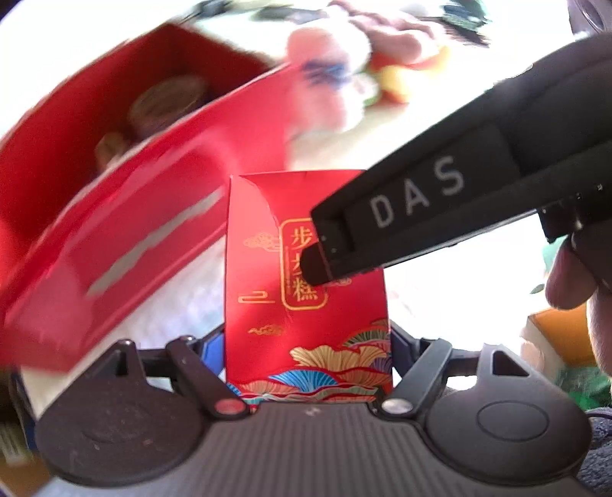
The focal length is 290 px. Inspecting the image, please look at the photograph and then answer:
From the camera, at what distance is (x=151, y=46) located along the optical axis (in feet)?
0.659

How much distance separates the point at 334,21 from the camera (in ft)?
0.676

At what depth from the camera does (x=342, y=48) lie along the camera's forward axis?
0.699 ft

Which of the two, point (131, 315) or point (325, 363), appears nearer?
point (325, 363)

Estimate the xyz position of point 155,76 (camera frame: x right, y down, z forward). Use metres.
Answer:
(-0.179, -0.198, 0.234)

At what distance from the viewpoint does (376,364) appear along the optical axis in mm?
119

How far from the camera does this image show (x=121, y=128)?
0.824ft

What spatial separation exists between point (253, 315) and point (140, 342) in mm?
151

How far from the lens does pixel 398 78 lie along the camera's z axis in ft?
0.907

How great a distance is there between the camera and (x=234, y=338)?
0.395ft

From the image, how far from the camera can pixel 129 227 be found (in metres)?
0.146

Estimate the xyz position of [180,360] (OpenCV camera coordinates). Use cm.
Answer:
(-4.2, 3.4, 7.7)

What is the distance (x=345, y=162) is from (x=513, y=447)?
0.282 meters

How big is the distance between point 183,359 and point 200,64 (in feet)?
0.896

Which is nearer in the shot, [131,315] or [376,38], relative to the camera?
[131,315]

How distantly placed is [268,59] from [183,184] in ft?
0.319

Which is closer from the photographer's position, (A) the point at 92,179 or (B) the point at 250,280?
(B) the point at 250,280
